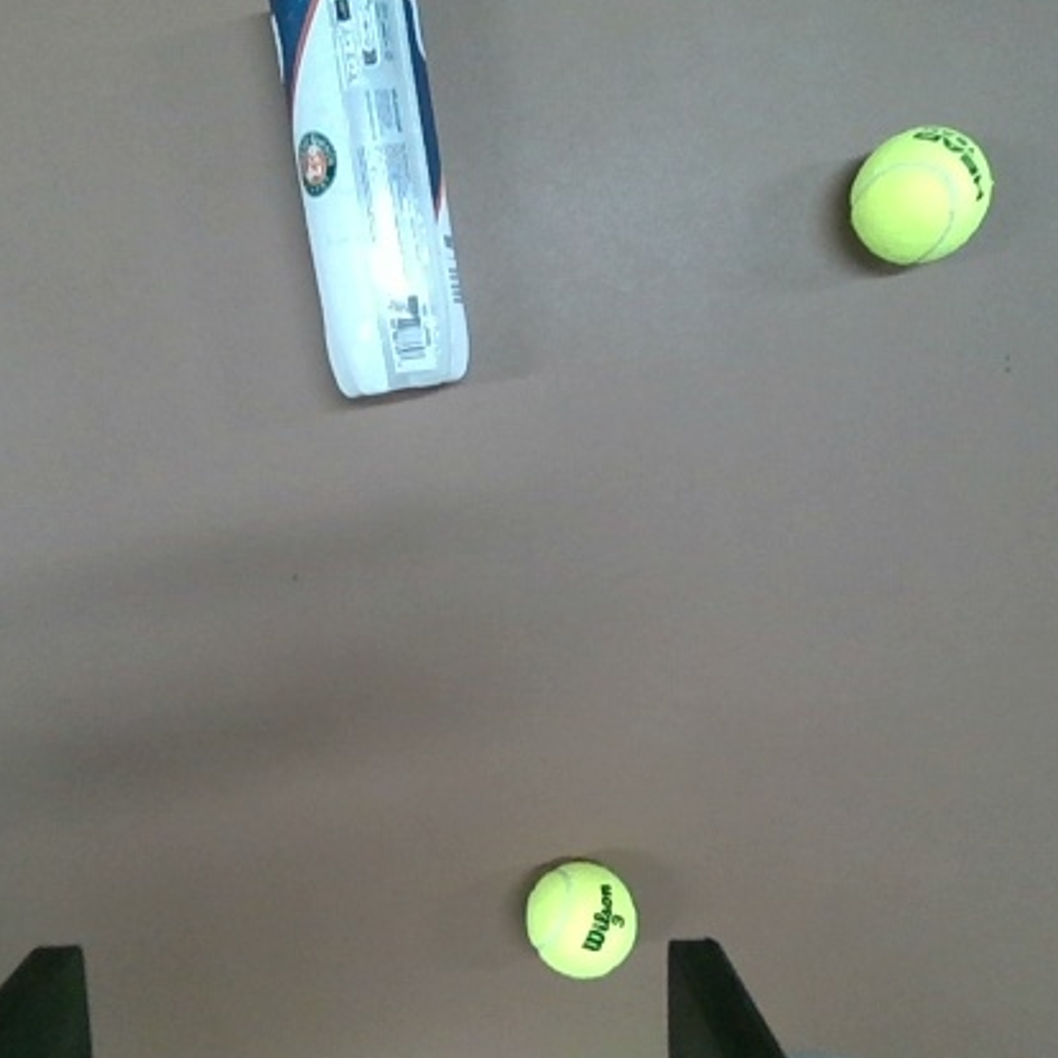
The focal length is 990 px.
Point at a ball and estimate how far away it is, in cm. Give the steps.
Location: (924, 187)
Edge pixels: (892, 138), (950, 254)
Size in the image = √((950 - 892)² + (254 - 138)²) = 130 px
Actual size ≈ 6.6 cm
Depth = focal length × actual size / size in the image = 990 × 6.6 / 130 = 50.3 cm
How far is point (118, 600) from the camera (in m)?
0.603
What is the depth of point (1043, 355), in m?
0.559
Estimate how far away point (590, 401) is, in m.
0.571
